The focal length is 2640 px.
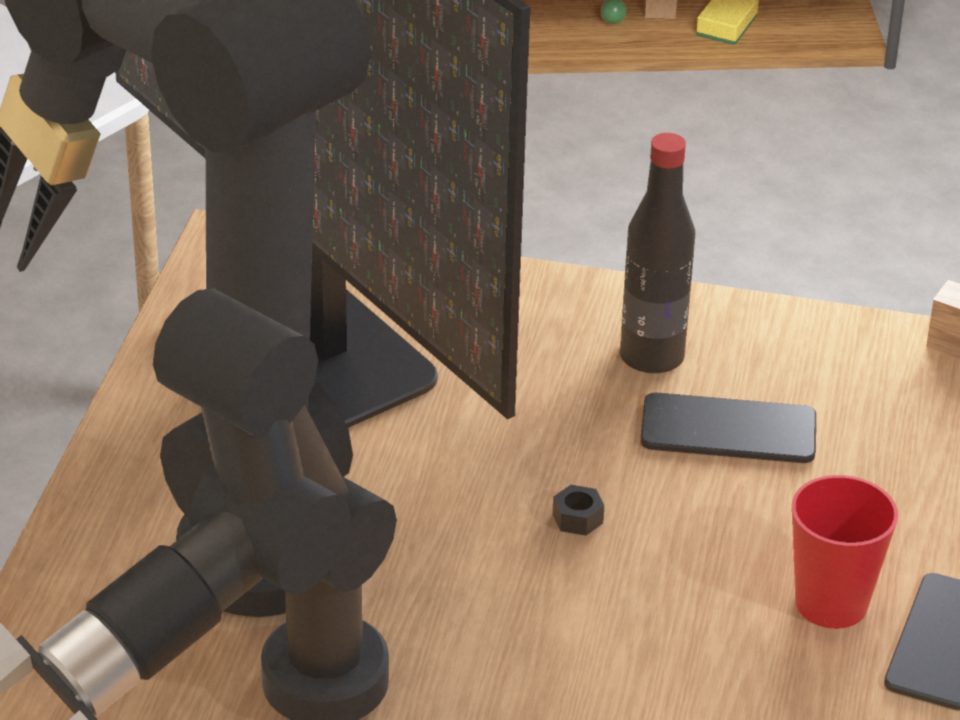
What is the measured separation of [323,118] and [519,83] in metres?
0.309

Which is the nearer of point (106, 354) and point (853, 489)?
point (853, 489)

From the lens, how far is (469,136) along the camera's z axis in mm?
2012

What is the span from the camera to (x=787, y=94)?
3.942 metres

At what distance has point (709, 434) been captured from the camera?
231.5 cm

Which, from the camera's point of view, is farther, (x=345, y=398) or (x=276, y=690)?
(x=345, y=398)

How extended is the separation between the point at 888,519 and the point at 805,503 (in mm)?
67

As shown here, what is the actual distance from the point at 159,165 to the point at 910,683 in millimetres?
1934

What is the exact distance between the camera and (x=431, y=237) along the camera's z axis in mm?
2117

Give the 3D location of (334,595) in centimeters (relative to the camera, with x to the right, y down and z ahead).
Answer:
(-10.9, 17.7, 198.1)

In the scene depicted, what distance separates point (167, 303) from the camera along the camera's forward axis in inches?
96.91

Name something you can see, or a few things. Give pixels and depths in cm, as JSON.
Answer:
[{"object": "cup", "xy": [839, 547], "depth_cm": 206.8}, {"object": "phone", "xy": [729, 427], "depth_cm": 232.3}]

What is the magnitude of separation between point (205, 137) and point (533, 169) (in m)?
1.938

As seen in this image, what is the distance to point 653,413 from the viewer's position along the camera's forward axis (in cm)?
233.6

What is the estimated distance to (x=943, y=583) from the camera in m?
2.171

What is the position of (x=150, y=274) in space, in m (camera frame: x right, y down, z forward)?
(-0.401, -0.104, 3.213)

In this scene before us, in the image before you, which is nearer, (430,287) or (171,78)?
(171,78)

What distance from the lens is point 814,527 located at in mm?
2148
